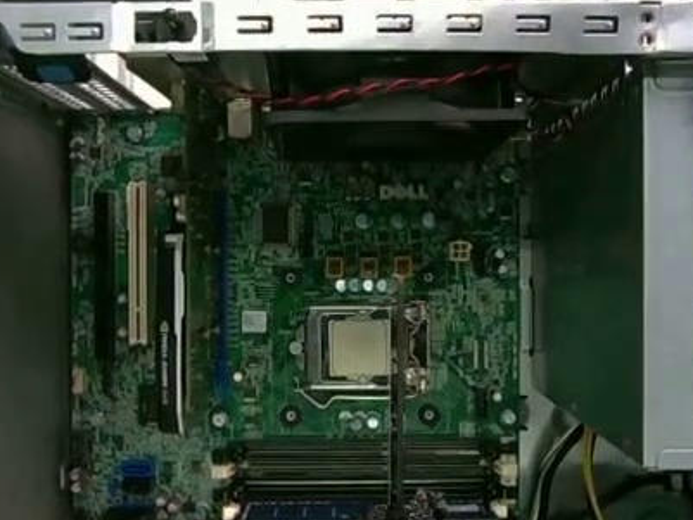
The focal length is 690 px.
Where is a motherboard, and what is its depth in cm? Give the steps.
Pixel: (249, 279)
Edges: (73, 326), (519, 326)
Size in the image = 519 - 73 = 446 px
Actual size ≈ 24.2 cm
Depth = focal length × actual size / size in the image = 690 × 24.2 / 446 = 37.4 cm
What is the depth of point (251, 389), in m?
0.372
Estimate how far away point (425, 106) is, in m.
0.229
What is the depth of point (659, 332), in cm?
23.2
